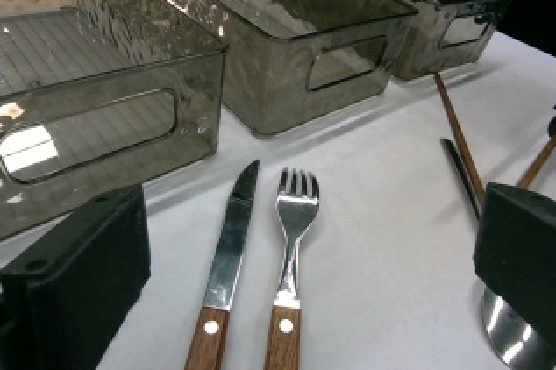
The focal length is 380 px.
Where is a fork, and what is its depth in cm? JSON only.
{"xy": [297, 192], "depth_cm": 22.9}
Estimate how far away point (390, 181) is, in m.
0.267
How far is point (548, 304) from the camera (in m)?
0.073
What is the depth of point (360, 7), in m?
0.345
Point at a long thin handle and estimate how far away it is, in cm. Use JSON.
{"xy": [209, 339], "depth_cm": 16.1}
